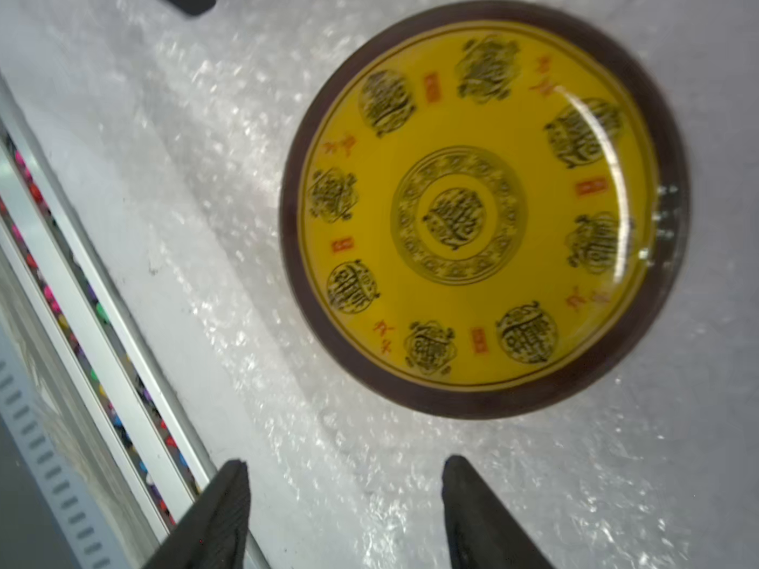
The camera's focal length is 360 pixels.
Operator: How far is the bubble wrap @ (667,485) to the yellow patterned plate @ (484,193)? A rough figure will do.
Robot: 14 centimeters
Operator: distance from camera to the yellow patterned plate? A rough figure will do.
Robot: 16 centimeters
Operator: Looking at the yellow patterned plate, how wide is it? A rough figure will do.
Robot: 17 centimeters
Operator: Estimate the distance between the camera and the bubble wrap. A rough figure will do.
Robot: 15 centimeters
